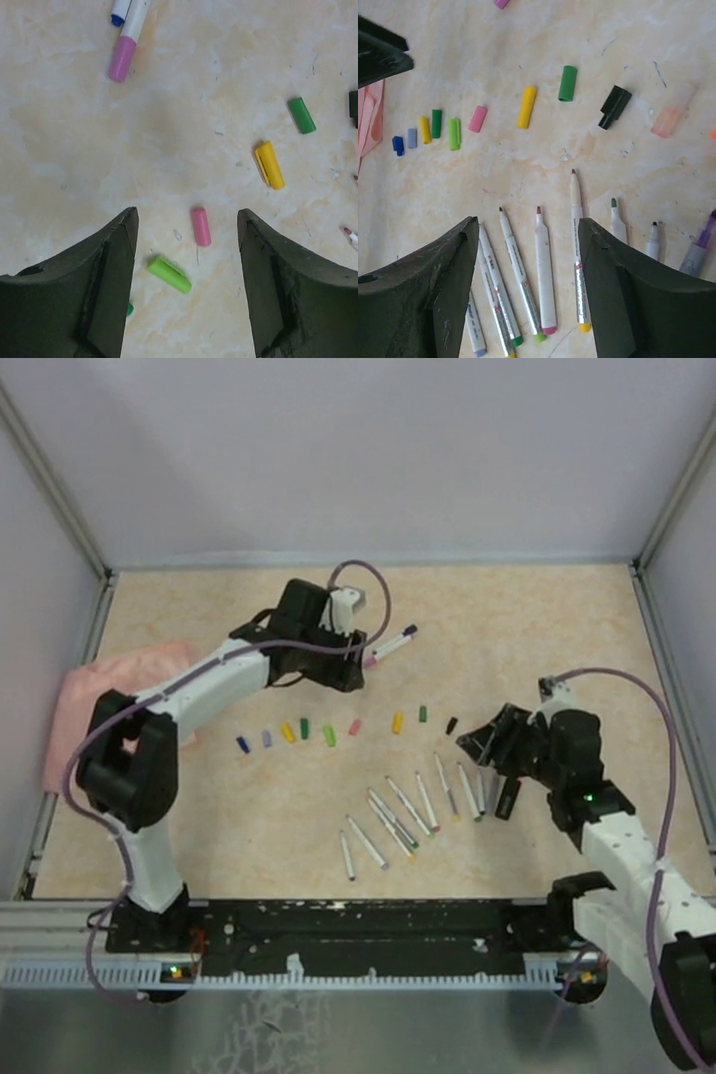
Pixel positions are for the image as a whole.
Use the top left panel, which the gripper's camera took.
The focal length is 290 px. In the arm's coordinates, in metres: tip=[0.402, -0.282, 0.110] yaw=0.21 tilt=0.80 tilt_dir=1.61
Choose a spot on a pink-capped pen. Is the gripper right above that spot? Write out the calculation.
Pink-capped pen: at (122, 58)
Going straight down, the gripper lands at: (171, 193)
Error right in the image ≈ -0.036 m
Error up in the image ≈ 0.101 m
Image right, in the arm's axes = (cos(yaw), sin(yaw)) = (cos(0.21), sin(0.21)) = (0.978, 0.208)
Image up, in the arm's axes = (-sin(yaw), cos(yaw)) = (-0.208, 0.978)
Move = error right · image right + error up · image up = -0.036 · (0.978, 0.208) + 0.101 · (-0.208, 0.978) = (-0.056, 0.091) m
New position = tip + move = (0.402, -0.282) + (-0.056, 0.091) = (0.346, -0.191) m
Length of the move = √((-0.056)² + 0.091²) = 0.107 m
Lined up (within 0.02 m)? 0.107 ≥ 0.02, so no
